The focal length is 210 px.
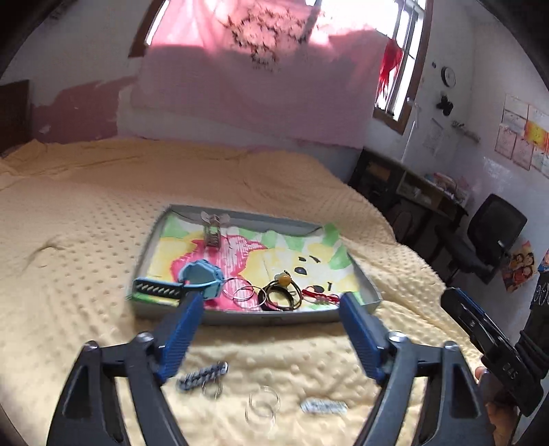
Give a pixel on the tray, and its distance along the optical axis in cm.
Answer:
(275, 317), 23.2 cm

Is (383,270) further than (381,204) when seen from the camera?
No

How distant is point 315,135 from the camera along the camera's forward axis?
106.9 centimetres

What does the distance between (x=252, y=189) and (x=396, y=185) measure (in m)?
0.750

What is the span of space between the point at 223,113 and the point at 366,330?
1115 millimetres

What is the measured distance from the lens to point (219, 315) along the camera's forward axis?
21.2 centimetres

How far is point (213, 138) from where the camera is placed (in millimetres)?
987

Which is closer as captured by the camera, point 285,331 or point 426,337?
point 285,331

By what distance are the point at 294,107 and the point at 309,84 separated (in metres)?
0.162

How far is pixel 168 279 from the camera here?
26.4 cm

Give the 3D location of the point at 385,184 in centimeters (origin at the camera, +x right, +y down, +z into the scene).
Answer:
(61.1, -29.3, 99.1)

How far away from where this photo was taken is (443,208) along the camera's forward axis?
45.49 inches

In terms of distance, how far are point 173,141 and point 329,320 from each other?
1059 mm

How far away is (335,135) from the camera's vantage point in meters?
1.080

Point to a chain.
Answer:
[202, 376]

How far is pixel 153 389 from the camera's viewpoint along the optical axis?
4.4 cm

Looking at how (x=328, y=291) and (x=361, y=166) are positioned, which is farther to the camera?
(x=361, y=166)

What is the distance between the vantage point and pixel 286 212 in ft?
2.146

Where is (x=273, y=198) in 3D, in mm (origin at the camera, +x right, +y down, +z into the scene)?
(8, -140, 715)

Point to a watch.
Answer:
(201, 278)
